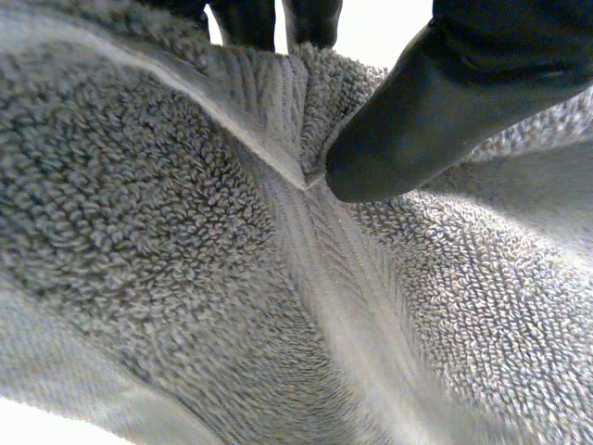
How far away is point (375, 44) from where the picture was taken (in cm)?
72.8

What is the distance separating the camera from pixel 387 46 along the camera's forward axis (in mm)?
741

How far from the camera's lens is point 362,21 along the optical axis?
0.700 m
